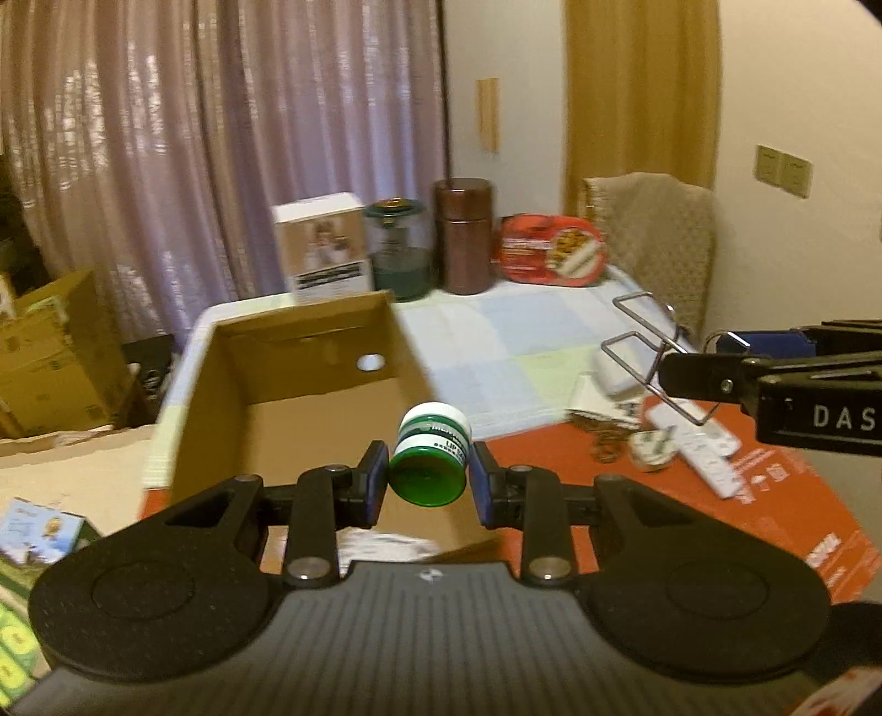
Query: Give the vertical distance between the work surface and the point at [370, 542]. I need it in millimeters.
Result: 24 mm
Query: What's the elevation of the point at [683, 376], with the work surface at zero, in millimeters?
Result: 238 mm
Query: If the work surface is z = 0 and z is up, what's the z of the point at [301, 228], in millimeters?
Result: 164 mm
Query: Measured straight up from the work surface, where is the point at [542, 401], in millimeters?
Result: 0 mm
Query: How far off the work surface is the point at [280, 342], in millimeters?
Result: 87 mm
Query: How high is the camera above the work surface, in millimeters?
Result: 337 mm
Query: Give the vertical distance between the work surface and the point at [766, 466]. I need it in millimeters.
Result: 0 mm
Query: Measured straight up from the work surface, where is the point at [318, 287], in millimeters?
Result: 63 mm
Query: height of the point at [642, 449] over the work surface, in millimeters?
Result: 20 mm
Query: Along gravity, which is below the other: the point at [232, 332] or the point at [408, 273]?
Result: The point at [408, 273]
